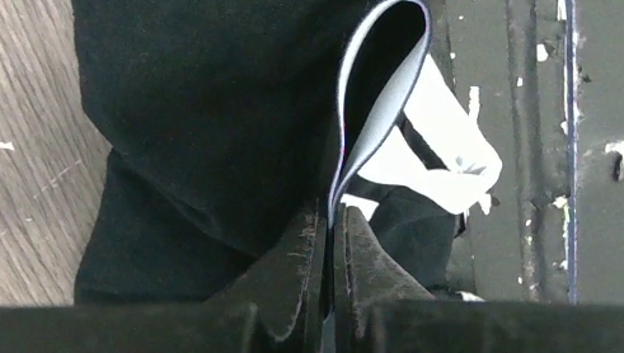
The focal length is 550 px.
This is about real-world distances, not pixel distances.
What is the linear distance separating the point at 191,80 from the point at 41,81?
4.6 centimetres

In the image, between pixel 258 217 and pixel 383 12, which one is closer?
pixel 383 12

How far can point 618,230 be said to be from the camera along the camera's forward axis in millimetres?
210

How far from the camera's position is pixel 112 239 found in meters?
0.169

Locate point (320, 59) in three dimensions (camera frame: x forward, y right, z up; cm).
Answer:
(14.5, 0.2, 3.1)

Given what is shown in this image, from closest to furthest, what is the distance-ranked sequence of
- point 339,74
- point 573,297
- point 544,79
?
point 339,74 → point 544,79 → point 573,297

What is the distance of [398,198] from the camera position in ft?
0.562

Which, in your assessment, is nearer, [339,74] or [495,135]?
[339,74]

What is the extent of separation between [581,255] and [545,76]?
78 mm

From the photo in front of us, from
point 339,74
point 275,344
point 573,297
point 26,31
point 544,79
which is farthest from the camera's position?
point 573,297

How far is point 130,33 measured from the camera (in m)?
0.144

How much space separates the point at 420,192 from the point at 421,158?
1.2 cm

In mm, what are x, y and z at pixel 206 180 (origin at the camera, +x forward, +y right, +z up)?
(153, -29, -1)

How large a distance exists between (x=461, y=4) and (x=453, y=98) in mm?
29

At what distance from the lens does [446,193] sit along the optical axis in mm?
170

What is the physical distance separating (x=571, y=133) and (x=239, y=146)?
0.386 feet

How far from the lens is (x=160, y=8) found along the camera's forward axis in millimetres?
142

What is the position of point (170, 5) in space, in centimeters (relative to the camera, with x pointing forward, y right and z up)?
(14.2, -3.7, 4.5)

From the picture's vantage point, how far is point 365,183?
16.5cm

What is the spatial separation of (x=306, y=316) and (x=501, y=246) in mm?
151

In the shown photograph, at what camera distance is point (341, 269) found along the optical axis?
3.75 inches

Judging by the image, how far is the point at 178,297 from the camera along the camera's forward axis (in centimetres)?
16.9

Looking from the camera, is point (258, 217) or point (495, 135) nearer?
point (258, 217)
